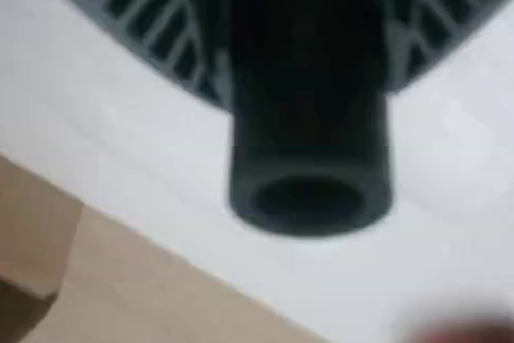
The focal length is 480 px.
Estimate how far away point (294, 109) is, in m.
0.101
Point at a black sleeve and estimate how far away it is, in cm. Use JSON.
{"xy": [310, 116], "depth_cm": 10.0}
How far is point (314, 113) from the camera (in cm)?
10.0
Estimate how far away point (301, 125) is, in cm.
10.0
